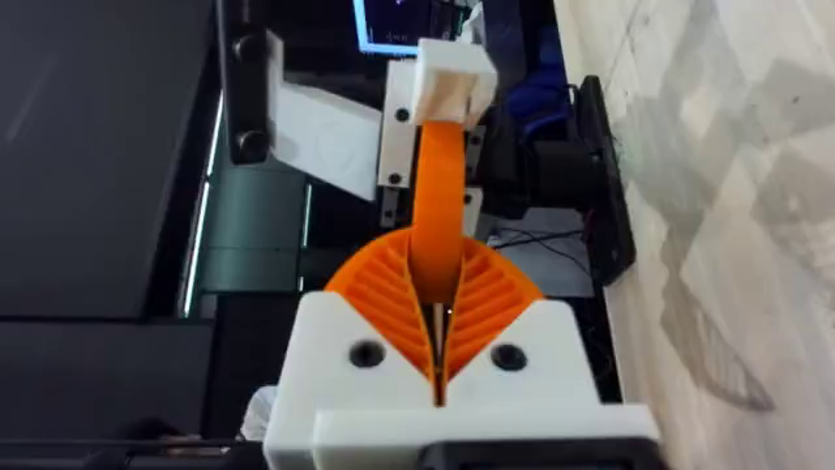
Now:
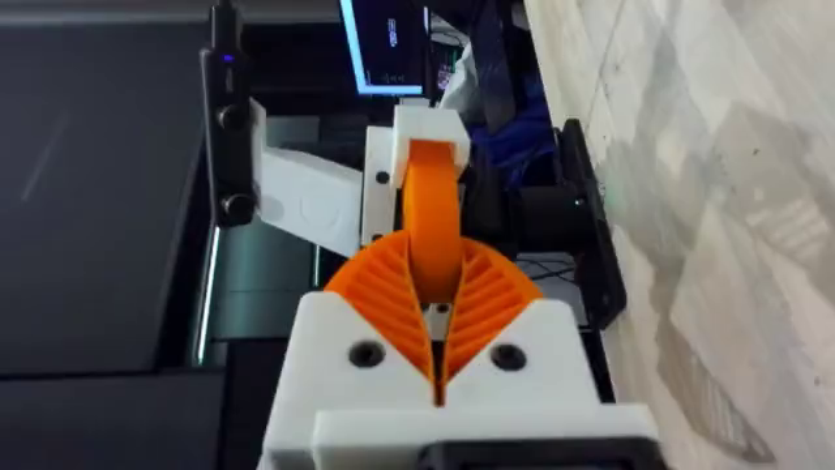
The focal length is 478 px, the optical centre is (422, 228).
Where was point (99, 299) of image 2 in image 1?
[88, 244]
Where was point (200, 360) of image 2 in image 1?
[188, 311]
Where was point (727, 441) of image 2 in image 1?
[729, 393]
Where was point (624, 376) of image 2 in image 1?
[626, 330]
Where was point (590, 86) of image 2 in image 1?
[614, 42]
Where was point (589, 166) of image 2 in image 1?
[606, 123]
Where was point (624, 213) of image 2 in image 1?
[640, 170]
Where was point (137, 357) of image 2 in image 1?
[125, 303]
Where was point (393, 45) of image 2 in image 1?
[398, 2]
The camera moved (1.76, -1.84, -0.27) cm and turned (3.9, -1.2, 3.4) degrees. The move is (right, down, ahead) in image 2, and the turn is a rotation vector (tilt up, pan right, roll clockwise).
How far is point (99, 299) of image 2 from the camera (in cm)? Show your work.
In image 1: (88, 244)
Lens distortion: small
Without the rotation = (88, 244) rotated by (-3.9, 1.2, -3.4) degrees = (103, 296)
Disparity in x = 103 - 99 = 4 px, too small to triangulate
Depth ≈ 232.4 cm
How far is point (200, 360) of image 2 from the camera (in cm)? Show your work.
In image 1: (188, 311)
Lens distortion: small
Without the rotation = (188, 311) rotated by (-3.9, 1.2, -3.4) degrees = (203, 358)
Disparity in x = 203 - 200 = 3 px, too small to triangulate
Depth ≈ 263.9 cm
